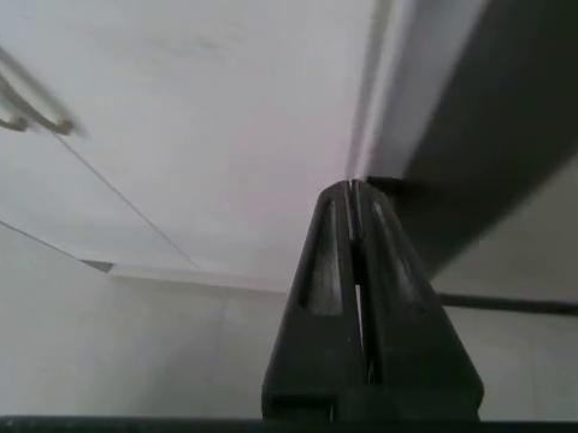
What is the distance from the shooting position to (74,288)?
3.015 ft

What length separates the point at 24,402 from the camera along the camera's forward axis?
845mm

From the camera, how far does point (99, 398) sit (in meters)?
0.86

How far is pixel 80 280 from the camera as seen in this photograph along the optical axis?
92.6cm

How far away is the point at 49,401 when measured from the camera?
0.85 metres

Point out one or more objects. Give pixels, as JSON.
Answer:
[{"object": "door handles", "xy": [12, 93]}]
